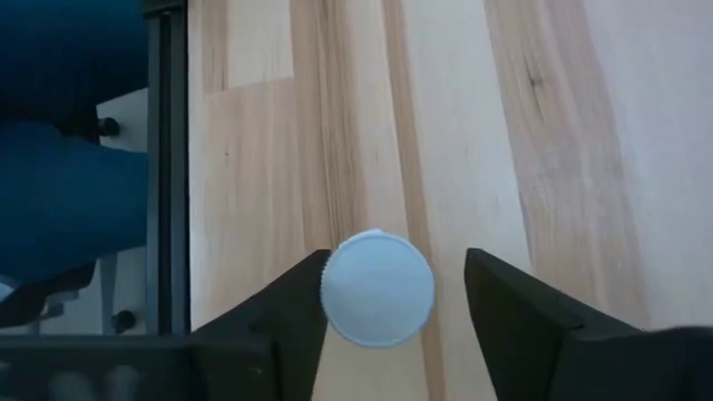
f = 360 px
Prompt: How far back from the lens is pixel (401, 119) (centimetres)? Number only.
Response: 15.4

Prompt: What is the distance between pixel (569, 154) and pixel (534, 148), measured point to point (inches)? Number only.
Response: 0.5

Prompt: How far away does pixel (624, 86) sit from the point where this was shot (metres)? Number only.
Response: 0.140

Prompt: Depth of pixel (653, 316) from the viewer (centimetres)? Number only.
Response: 12.6

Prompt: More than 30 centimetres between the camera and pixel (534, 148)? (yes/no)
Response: no

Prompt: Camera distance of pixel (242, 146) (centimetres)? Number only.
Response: 16.6

